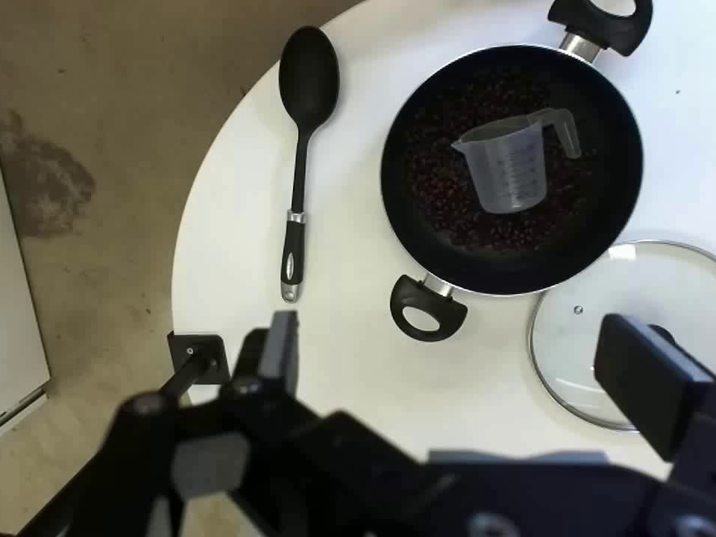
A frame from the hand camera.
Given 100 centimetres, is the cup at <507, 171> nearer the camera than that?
yes

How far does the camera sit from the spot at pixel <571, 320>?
66.6 centimetres.

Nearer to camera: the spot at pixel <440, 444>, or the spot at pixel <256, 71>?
The spot at pixel <440, 444> is in front.

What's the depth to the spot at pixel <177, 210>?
Somewhere near 148.5 centimetres.

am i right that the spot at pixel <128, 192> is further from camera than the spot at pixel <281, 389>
yes

